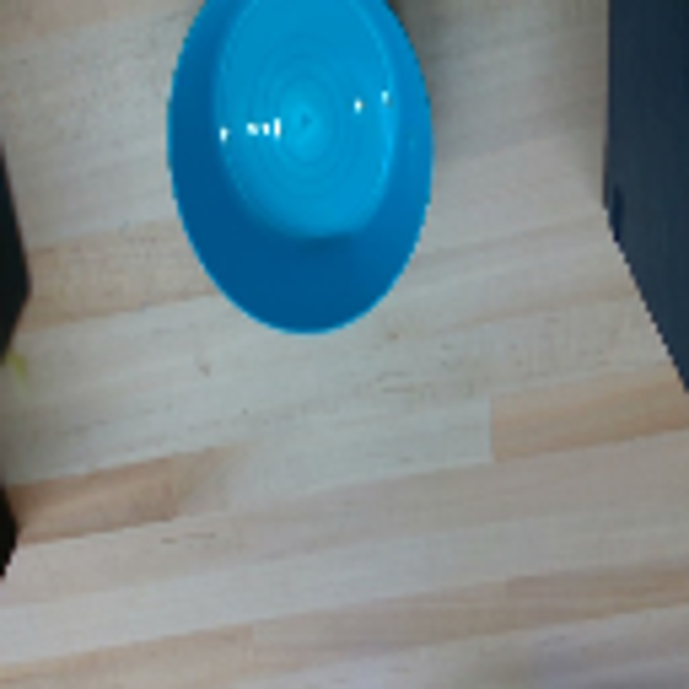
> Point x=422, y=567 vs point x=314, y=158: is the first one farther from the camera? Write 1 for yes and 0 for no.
1
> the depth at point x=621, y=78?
Close to 0.298m.
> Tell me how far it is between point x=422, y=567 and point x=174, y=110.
About 0.262m.
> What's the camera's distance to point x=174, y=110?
The depth is 0.297m.
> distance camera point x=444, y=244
Looks like 0.348m.
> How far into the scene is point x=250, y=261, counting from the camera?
It's 0.327m away.
